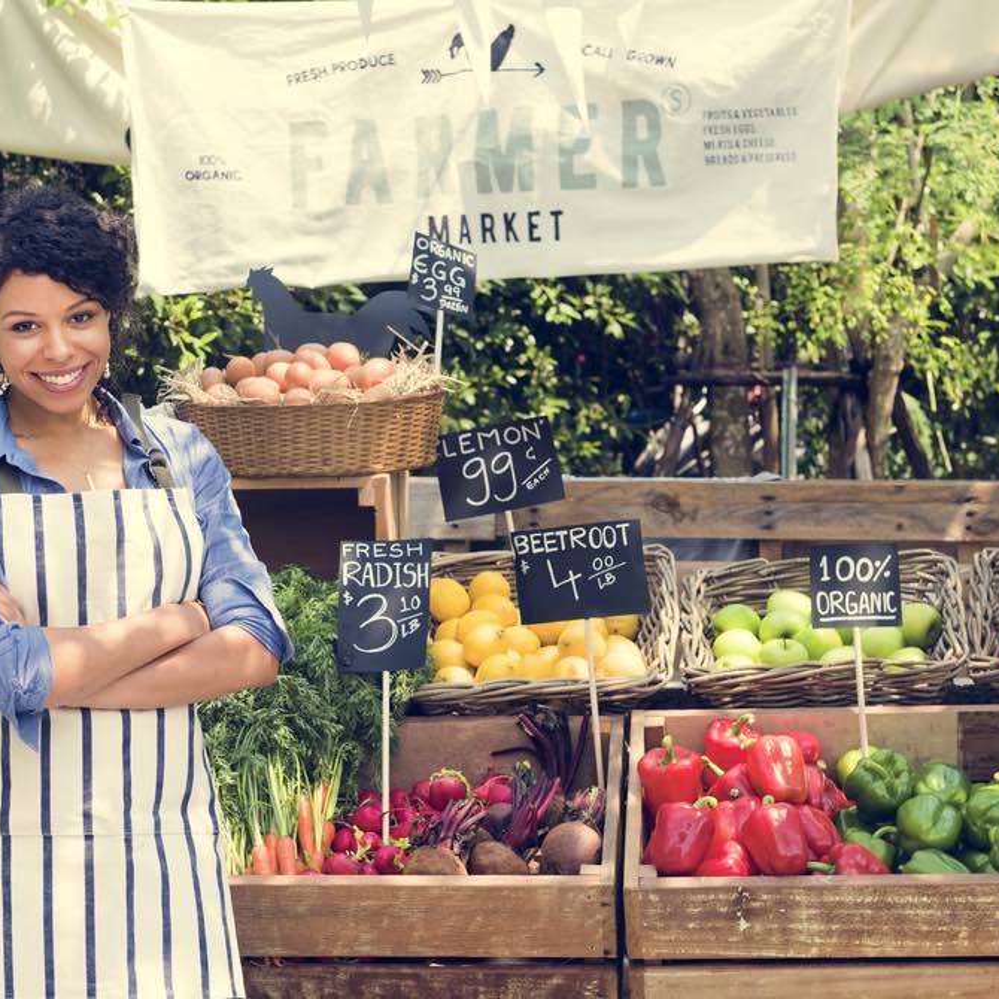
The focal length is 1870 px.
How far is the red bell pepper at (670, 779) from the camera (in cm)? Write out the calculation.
Opposite edges: (666, 737), (666, 804)
Actual size ≈ 13.4 cm
Size in the image = 804 - 737 = 67 px
Depth = focal length × actual size / size in the image = 1870 × 13.4 / 67 = 374.0 cm
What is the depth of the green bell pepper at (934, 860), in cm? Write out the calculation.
Opposite edges: (898, 867), (968, 867)
Actual size ≈ 13.0 cm
Size in the image = 968 - 898 = 70 px
Depth = focal length × actual size / size in the image = 1870 × 13.0 / 70 = 347.3 cm
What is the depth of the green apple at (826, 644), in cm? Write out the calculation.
Opposite edges: (792, 638), (852, 641)
Actual size ≈ 14.1 cm
Size in the image = √((852 - 792)² + (641 - 638)²) = 60 px
Depth = focal length × actual size / size in the image = 1870 × 14.1 / 60 = 439.4 cm
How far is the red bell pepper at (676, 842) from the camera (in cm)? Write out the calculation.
Opposite edges: (680, 802), (680, 876)
Actual size ≈ 13.7 cm
Size in the image = 876 - 802 = 74 px
Depth = focal length × actual size / size in the image = 1870 × 13.7 / 74 = 346.2 cm
